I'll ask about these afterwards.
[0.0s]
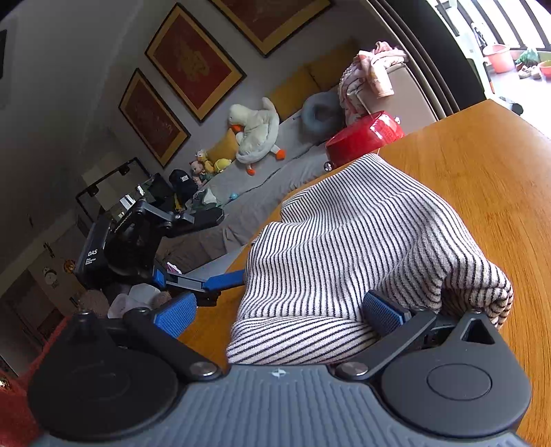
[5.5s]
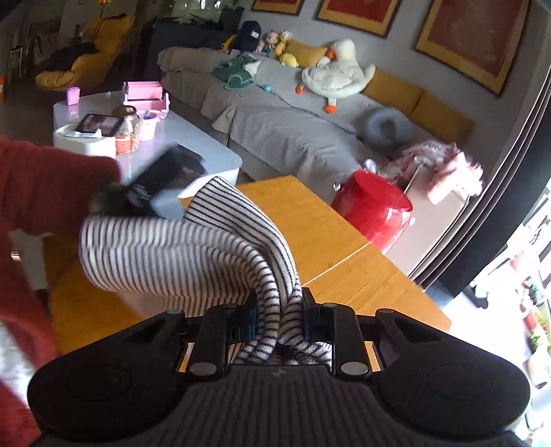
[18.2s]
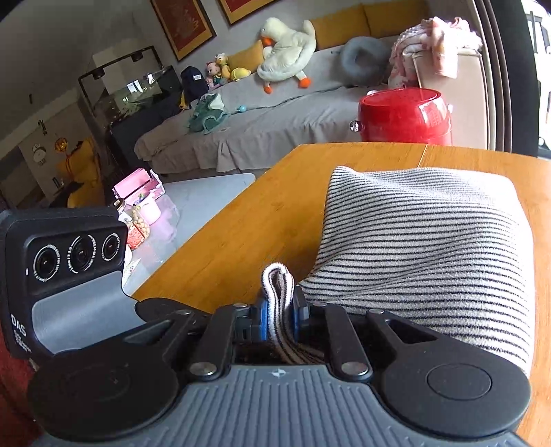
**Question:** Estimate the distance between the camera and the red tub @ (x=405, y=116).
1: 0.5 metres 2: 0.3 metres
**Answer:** 1

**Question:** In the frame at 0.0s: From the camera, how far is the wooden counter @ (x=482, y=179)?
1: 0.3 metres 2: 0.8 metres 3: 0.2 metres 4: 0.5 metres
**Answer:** 3

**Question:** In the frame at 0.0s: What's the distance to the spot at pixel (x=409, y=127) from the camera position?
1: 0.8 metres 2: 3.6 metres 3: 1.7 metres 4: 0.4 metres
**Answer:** 1

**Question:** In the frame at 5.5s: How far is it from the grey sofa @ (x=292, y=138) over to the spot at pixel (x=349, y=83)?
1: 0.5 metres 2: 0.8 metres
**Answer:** 2

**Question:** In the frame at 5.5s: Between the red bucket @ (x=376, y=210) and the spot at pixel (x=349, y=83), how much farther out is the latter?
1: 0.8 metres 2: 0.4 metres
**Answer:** 1

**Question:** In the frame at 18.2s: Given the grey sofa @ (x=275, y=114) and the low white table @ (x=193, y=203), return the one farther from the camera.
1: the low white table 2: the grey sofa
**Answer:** 2

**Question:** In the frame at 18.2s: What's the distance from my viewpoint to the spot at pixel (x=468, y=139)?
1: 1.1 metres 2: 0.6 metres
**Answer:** 2

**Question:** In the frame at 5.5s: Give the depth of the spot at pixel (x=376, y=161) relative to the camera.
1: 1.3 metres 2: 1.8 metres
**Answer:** 1

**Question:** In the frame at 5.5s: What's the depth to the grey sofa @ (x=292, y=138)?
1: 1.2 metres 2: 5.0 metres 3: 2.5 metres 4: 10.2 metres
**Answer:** 1

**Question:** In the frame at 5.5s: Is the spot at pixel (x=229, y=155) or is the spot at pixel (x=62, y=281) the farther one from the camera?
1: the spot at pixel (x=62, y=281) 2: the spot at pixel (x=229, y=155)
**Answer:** 2

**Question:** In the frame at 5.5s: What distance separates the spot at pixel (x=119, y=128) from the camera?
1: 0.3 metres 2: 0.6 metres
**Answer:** 2

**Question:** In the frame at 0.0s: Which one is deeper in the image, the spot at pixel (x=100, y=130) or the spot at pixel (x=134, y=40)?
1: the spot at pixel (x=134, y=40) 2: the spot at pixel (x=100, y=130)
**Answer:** 2

